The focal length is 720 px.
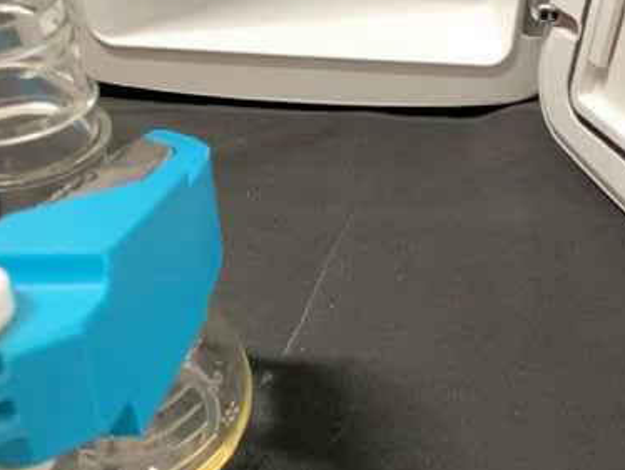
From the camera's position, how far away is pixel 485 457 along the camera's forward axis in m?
0.222

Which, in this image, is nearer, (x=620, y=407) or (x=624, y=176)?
(x=620, y=407)

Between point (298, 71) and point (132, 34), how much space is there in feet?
0.282

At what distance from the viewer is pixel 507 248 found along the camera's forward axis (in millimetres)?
300

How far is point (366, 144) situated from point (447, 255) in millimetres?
91

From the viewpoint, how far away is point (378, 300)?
0.280 metres

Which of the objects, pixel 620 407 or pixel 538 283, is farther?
pixel 538 283

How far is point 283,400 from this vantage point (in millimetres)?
244

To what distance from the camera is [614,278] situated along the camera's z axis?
282mm

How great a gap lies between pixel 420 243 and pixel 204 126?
0.459 feet

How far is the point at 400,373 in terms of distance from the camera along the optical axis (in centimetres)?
25.0

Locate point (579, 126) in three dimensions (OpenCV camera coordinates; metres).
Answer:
(0.123, -0.050, 0.331)

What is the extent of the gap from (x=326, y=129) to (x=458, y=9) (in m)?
0.111

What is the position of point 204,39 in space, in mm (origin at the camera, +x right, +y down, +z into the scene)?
(-54, -99, 392)

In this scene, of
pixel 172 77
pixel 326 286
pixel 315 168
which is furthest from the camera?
pixel 172 77

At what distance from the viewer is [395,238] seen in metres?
0.309

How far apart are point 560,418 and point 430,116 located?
197 mm

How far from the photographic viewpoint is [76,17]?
1.254ft

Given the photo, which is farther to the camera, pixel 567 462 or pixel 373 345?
pixel 373 345

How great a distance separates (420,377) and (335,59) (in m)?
0.191

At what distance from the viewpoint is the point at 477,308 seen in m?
0.273

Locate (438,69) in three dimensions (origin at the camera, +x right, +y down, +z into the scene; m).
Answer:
(0.065, -0.084, 0.374)

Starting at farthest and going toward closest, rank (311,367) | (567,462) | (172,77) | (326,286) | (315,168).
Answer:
(172,77)
(315,168)
(326,286)
(311,367)
(567,462)
